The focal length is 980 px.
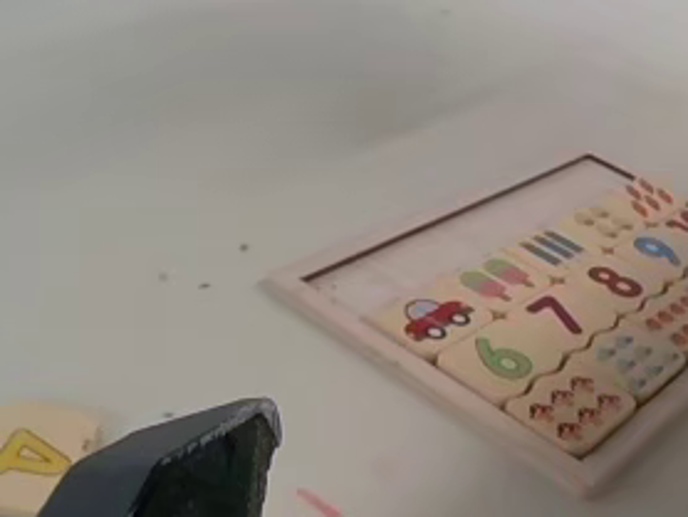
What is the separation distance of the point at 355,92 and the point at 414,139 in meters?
0.050

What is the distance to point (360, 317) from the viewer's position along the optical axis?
0.312 m

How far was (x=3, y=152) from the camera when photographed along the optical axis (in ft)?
1.234

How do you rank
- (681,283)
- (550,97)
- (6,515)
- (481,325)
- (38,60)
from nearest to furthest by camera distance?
(6,515), (481,325), (681,283), (38,60), (550,97)

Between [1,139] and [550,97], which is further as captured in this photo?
[550,97]

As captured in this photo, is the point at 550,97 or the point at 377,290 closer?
the point at 377,290

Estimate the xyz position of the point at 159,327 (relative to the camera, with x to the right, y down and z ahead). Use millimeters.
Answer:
(-53, 21, 300)

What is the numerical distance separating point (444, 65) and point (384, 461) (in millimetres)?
302

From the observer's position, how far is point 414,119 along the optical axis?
1.488ft

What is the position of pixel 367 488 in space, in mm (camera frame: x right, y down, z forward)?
(6, 60, 252)

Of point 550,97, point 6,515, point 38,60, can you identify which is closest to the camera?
point 6,515

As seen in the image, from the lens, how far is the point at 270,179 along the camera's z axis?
0.386m

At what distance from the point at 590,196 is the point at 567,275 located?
2.89 inches

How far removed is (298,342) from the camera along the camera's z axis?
0.991ft

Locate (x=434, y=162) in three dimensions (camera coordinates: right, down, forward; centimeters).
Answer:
(3.9, -4.1, 41.9)

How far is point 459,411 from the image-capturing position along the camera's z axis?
0.280 meters

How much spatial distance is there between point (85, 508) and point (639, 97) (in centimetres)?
49.6

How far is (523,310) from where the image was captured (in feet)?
1.068

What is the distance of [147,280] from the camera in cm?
32.0

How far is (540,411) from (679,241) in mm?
139

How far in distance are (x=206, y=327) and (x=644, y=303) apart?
0.153 metres

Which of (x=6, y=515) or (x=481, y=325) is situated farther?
(x=481, y=325)

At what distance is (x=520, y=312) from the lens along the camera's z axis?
1.063 ft
